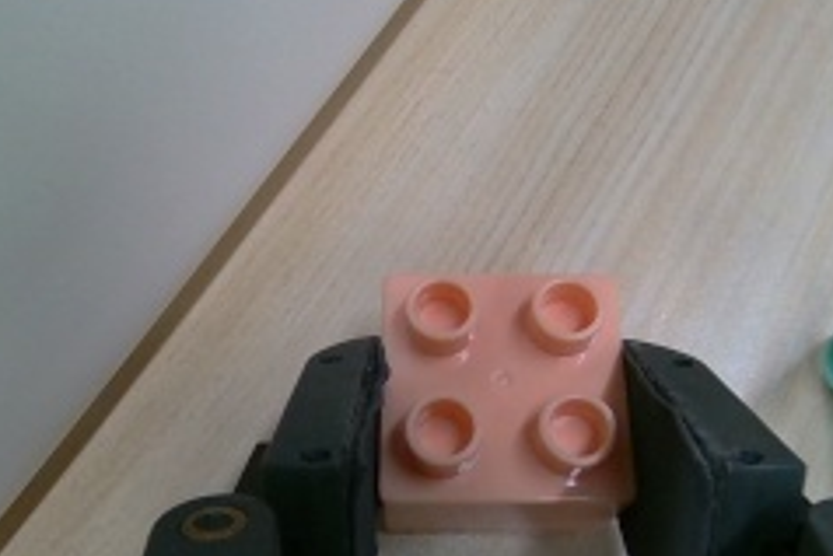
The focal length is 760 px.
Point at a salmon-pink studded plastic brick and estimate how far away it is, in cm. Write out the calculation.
Location: (502, 407)
Endpoints: (386, 403), (624, 403)
Span in pixels = 624 - 386 = 238 px
Real span ≈ 2.7 cm
Distance from the camera = focal length * real span / span in pixels = 760 * 2.7 / 238 = 8.6 cm
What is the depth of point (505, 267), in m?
0.127
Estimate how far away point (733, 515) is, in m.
0.068
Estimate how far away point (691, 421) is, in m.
0.074
